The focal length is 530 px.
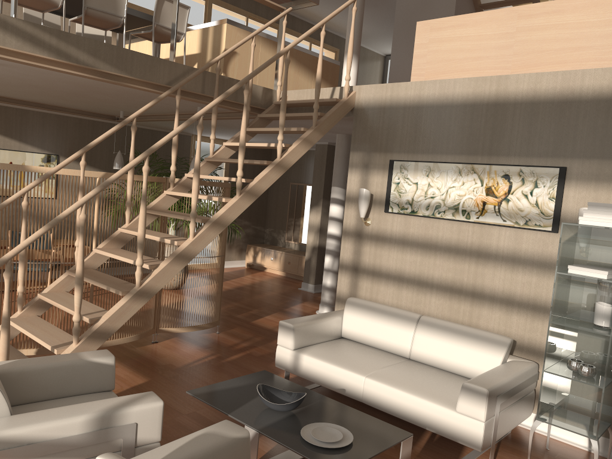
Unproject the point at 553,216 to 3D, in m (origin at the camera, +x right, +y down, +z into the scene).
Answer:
(1.84, -0.10, 3.94)

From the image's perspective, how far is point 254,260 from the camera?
402 inches

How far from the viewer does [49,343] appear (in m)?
3.47

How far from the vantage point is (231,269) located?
9960 millimetres

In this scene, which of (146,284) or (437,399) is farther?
(146,284)

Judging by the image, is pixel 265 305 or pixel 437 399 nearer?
pixel 437 399

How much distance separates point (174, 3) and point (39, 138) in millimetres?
3647

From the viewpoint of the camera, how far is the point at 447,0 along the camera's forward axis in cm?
848

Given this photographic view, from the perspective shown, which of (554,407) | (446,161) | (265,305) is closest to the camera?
(554,407)

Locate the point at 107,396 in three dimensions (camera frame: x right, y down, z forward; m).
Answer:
(-1.12, 0.95, 3.01)

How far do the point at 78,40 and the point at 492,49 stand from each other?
3386 mm

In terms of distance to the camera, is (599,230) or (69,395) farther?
(599,230)

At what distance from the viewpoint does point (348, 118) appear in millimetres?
5367

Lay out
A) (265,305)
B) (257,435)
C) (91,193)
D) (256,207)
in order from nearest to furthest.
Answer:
(257,435)
(91,193)
(265,305)
(256,207)

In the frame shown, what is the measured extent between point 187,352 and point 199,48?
3.94 metres

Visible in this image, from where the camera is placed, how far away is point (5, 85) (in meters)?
5.80

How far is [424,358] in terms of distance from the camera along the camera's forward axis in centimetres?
410

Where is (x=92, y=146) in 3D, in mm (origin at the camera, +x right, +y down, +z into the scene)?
(-1714, -664, 4253)

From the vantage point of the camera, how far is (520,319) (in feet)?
13.5

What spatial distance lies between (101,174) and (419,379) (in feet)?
10.0

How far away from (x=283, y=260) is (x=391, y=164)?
5.09 m

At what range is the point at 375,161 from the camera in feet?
16.5

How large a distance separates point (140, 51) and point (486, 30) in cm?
521
